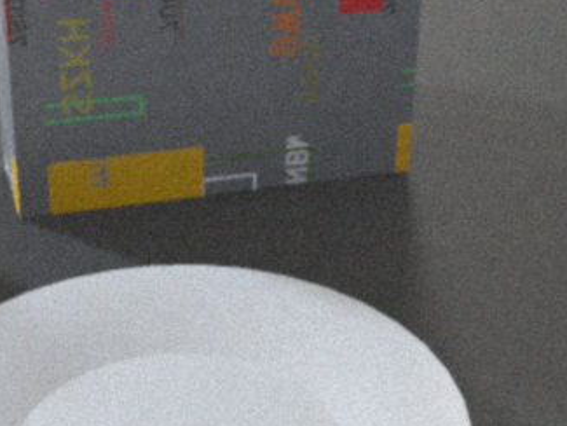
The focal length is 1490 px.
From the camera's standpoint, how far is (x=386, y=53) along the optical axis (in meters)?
0.679

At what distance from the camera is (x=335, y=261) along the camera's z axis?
64.4 centimetres

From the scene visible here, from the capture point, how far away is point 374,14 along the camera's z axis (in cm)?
66.7

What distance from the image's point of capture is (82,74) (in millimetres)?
641

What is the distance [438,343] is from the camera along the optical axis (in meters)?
0.593

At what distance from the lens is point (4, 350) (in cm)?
56.3

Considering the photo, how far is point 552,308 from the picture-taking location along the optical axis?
617mm
